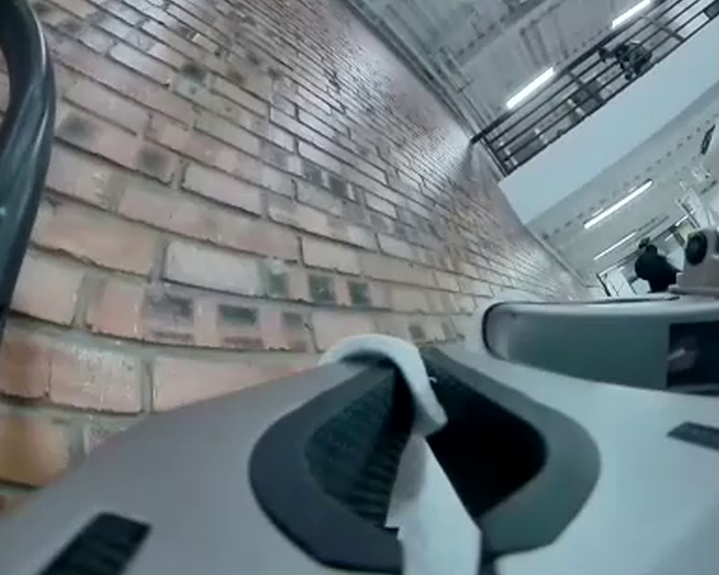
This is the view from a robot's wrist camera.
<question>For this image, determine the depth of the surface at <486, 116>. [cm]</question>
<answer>447.4 cm</answer>
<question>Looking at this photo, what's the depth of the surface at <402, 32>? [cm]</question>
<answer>303.8 cm</answer>
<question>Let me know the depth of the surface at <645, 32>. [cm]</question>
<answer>136.9 cm</answer>
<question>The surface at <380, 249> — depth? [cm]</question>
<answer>56.5 cm</answer>
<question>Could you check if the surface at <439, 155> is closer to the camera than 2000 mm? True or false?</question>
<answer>true</answer>
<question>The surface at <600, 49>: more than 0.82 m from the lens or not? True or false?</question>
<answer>true</answer>
